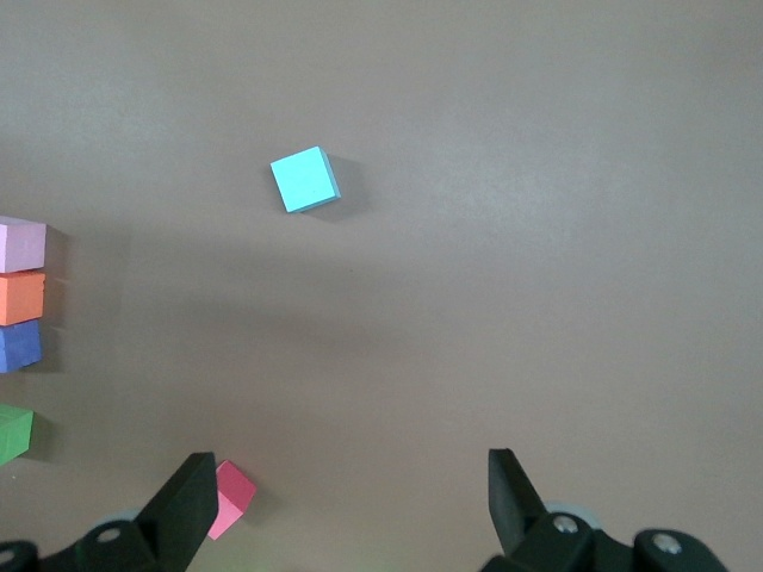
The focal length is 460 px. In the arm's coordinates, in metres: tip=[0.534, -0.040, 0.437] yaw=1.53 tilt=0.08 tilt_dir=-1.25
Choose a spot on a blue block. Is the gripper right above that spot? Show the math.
Blue block: pixel (303, 175)
Spot straight below the gripper: (397, 284)
Error right in the image ≈ -0.105 m
Error up in the image ≈ 0.134 m
Image right, in the arm's axes = (cos(yaw), sin(yaw)) = (cos(1.53), sin(1.53)) = (0.041, 0.999)
Image up, in the arm's axes = (-sin(yaw), cos(yaw)) = (-0.999, 0.041)
Move = error right · image right + error up · image up = -0.105 · (0.041, 0.999) + 0.134 · (-0.999, 0.041) = (-0.138, -0.099) m
Target = tip + move = (0.534, -0.040) + (-0.138, -0.099) = (0.396, -0.139) m
Distance to move = √((-0.138)² + (-0.099)²) = 0.170 m
Lined up (within 0.02 m)? 0.170 ≥ 0.02, so no
